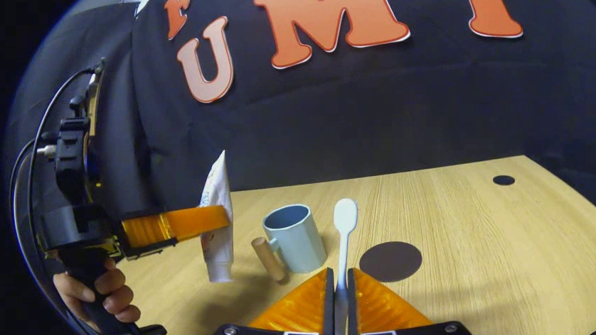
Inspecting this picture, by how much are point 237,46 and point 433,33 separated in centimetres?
54.2

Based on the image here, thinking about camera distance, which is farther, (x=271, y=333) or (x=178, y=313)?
(x=178, y=313)

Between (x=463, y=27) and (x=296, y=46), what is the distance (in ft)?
1.38

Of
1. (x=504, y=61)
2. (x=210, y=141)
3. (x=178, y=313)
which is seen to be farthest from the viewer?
(x=210, y=141)

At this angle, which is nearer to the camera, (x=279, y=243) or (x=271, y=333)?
(x=271, y=333)

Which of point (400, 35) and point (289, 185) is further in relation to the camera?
point (289, 185)

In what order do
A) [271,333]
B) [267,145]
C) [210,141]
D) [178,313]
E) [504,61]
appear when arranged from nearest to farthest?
[271,333]
[178,313]
[504,61]
[267,145]
[210,141]

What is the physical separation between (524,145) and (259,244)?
648 millimetres

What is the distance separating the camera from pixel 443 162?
49.3cm

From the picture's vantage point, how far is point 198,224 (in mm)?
201

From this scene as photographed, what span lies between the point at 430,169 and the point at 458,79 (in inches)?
10.73

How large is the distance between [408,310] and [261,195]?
635 mm

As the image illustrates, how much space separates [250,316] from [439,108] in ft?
1.93

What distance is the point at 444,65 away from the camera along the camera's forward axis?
0.38 meters

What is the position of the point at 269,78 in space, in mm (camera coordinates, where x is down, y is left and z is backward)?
(-282, 87, -592)

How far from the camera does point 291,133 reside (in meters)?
0.64

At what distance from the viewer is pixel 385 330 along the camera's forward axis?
0.07 m

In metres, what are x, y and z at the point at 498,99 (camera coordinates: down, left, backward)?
(-0.191, -0.456, -0.351)

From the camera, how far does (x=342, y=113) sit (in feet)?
1.81

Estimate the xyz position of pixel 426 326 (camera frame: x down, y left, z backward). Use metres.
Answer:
(0.071, -0.046, -0.056)

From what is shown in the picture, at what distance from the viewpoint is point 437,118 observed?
45.2cm

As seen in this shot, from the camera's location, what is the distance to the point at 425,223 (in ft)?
1.05

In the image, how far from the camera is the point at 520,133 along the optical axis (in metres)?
0.35
